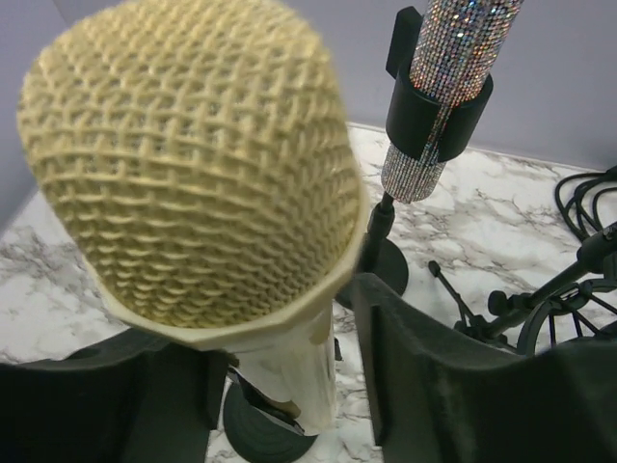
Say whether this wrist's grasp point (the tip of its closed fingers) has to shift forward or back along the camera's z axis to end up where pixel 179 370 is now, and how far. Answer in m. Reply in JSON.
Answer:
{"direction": "back", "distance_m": 0.058}

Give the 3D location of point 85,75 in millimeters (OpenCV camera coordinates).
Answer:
(-34, -24, 56)

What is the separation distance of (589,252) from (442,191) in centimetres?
34.5

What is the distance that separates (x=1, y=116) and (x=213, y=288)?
66.3 centimetres

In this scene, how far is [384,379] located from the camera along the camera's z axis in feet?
0.34

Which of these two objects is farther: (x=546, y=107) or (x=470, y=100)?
(x=546, y=107)

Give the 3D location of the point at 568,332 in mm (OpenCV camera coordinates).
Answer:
(315, 121, 459)

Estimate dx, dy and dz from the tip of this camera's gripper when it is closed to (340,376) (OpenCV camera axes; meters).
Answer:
(0.040, 0.145, 0.285)

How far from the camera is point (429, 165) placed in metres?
0.23

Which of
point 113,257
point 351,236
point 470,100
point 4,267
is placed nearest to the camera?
point 113,257

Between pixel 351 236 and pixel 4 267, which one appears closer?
pixel 351 236

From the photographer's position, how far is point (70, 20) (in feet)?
2.01

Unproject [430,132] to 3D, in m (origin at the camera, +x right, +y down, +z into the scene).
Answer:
(0.064, -0.054, 0.203)

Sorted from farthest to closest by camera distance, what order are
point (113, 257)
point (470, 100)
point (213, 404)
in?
point (470, 100) → point (213, 404) → point (113, 257)

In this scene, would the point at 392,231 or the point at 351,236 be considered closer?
the point at 351,236

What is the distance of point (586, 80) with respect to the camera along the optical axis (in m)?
0.49

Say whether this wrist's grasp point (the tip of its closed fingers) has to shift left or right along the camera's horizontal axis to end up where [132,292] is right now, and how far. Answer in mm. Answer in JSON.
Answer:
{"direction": "left", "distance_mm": 26}

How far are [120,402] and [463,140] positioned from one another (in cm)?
20.4

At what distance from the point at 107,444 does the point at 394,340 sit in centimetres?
6.1

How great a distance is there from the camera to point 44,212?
0.55m

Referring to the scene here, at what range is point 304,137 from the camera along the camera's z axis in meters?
0.06

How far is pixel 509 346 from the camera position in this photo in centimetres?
40.6

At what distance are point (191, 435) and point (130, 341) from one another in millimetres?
35

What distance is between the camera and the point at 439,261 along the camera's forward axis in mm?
508

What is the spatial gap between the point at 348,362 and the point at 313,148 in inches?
16.35

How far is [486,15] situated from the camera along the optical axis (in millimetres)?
155

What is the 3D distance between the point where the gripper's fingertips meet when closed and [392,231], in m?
0.40
